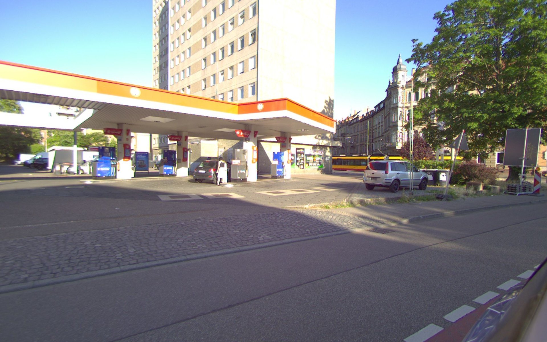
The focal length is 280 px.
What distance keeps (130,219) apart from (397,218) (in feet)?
24.0

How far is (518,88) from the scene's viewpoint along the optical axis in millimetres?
18488

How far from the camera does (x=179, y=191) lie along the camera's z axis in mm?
12816

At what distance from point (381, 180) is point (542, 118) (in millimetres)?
17978

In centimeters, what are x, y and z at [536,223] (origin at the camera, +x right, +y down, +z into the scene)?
(725, 146, 770)

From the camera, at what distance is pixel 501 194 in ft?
46.8

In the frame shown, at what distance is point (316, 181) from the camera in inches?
771

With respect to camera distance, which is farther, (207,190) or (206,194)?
(207,190)

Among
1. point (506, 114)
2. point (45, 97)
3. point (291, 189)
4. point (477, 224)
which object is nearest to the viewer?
point (477, 224)

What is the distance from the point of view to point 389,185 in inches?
563

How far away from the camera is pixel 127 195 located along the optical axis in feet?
36.4

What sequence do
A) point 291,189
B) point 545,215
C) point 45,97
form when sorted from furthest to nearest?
1. point 291,189
2. point 45,97
3. point 545,215

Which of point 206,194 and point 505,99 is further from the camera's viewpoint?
point 505,99

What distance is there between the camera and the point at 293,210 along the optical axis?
842cm

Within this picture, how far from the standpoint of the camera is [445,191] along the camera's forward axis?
498 inches

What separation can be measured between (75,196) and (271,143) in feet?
71.9

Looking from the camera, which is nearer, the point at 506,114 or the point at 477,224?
the point at 477,224

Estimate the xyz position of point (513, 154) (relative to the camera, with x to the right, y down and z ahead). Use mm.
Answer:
(13735, -716, 15963)

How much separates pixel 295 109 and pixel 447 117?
1455 centimetres

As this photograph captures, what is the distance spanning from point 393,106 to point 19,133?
323 feet

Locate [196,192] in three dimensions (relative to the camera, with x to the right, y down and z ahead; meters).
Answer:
(-3.31, 1.06, 12.76)

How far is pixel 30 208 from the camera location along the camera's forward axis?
804 cm

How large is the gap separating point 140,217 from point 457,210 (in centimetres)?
1004
